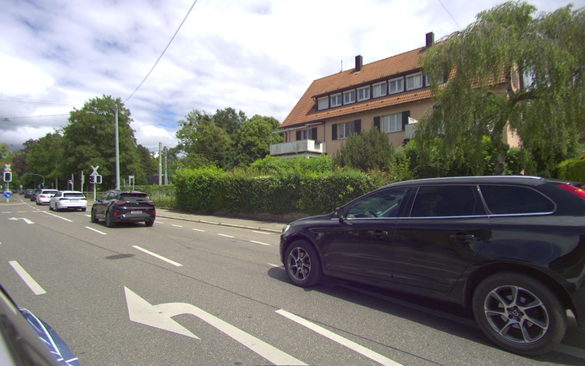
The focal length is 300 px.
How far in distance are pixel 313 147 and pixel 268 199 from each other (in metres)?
10.8

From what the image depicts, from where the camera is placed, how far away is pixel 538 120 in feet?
26.9

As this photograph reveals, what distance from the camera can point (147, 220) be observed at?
12.4 meters

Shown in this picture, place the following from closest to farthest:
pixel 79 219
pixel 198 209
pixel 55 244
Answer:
pixel 55 244
pixel 79 219
pixel 198 209

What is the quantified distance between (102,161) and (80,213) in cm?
3642

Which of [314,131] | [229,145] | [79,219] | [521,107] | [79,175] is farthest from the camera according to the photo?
[229,145]

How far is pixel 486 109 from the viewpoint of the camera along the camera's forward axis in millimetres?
10135

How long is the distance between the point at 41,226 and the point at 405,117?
20771mm

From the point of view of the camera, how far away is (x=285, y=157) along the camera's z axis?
25271mm

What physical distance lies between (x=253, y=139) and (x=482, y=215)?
2343 inches

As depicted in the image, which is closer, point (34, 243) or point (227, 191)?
point (34, 243)

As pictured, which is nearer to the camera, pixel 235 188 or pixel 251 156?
pixel 235 188

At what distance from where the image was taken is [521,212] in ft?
9.45

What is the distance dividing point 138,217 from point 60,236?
2975 mm

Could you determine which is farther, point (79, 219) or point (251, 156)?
point (251, 156)

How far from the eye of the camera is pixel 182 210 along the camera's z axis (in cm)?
2054

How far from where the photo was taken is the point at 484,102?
10.3 m

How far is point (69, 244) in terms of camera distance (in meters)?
7.81

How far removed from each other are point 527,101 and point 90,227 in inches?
597

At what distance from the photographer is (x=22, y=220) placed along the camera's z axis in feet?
47.4

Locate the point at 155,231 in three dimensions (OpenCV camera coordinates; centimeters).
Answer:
(-467, 172, 1073)

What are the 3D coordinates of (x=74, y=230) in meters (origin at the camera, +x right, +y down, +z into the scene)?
(-7.49, 1.65, 10.66)

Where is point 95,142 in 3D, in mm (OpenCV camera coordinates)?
(-33864, -6670, 53414)
